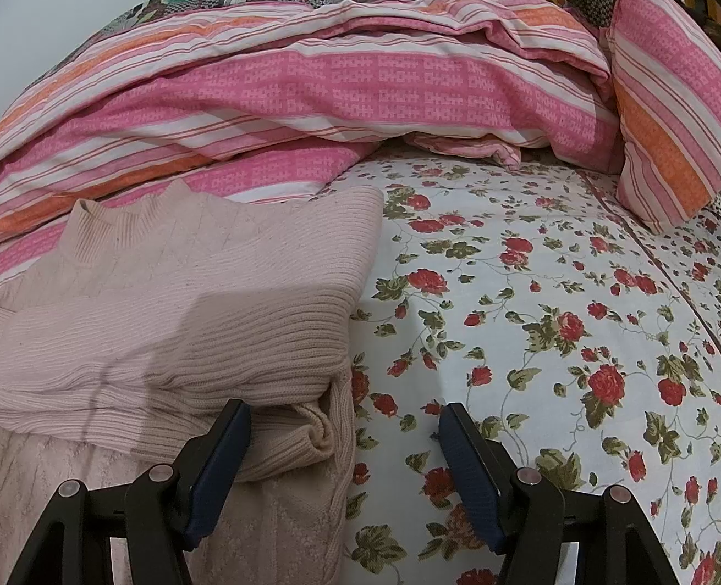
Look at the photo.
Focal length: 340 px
(1) Report the depth value at the point at column 185, row 307. [inches] Roughly is fine. Just the number.
Solution: 6
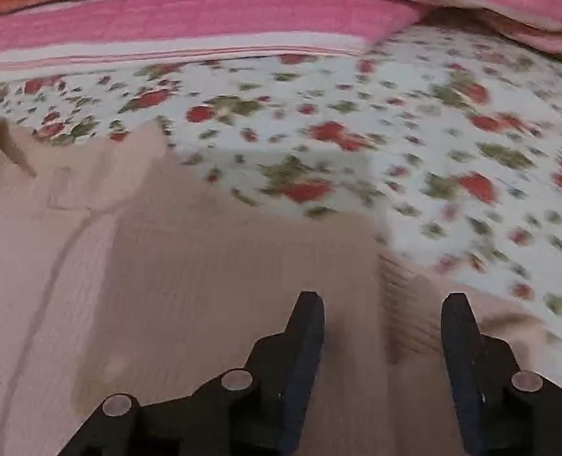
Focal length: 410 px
(2) Report the depth value at the point at column 137, row 315. [inches] Roughly is fine. Just the number.
Solution: 5
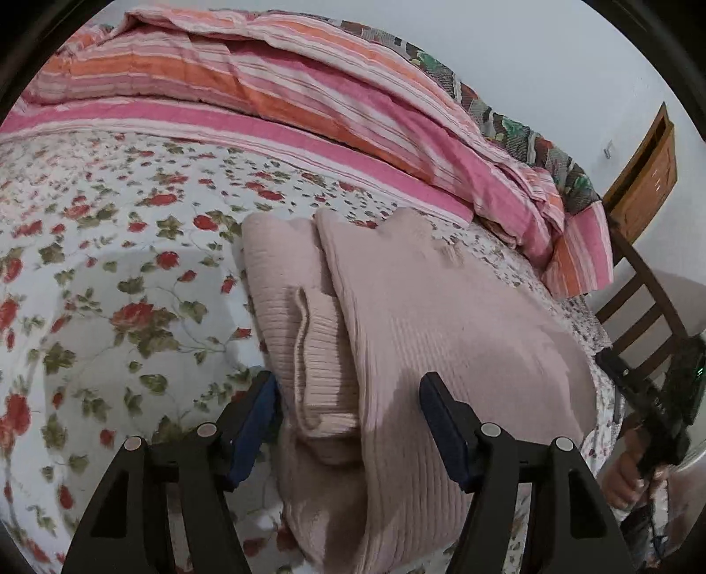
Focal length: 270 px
(3) Report the depth value at the point at column 445, row 444. [inches] Roughly is fine. Just the number.
Solution: 3
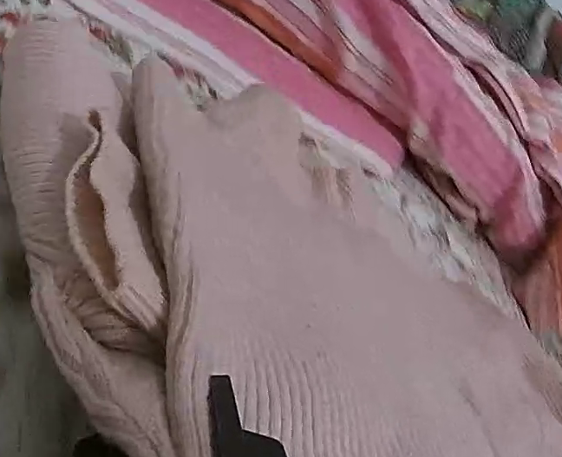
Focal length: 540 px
(4) Report the depth value at the point at column 386, row 394. [inches] Roughly is fine. Just the number.
Solution: 8
